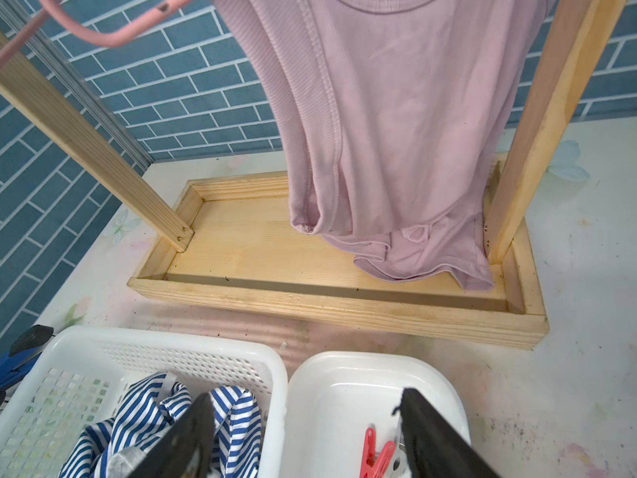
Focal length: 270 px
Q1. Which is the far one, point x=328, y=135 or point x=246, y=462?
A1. point x=246, y=462

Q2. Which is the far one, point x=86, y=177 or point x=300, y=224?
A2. point x=86, y=177

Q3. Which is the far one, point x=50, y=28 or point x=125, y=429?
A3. point x=50, y=28

